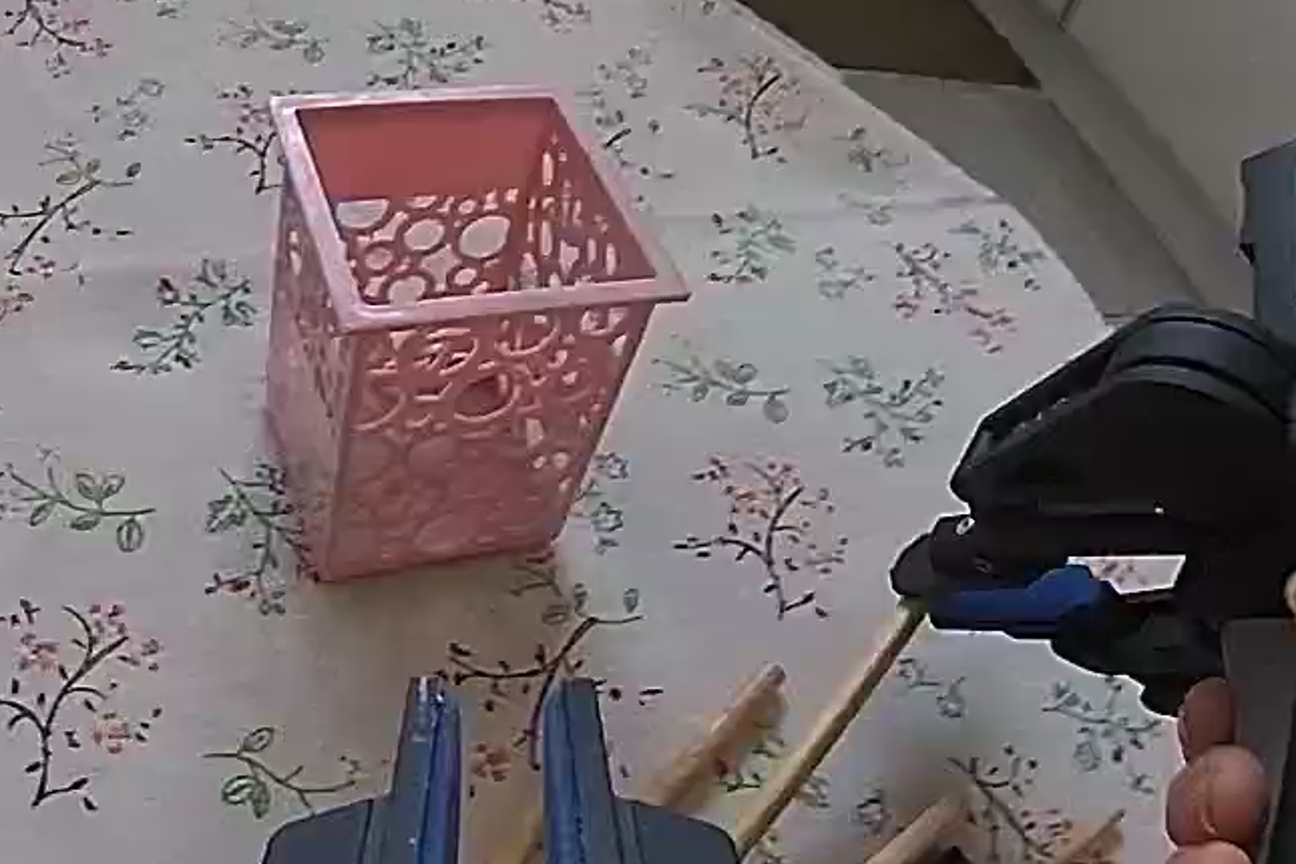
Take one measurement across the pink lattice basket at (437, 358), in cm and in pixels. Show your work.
Physical span ≈ 11.8 cm
Edges: (466, 91), (485, 553)
Apparent span = sqrt((485 - 466)^2 + (553 - 91)^2) = 462 px
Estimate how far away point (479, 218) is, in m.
0.319
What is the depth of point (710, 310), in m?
0.417
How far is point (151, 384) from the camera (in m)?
0.348
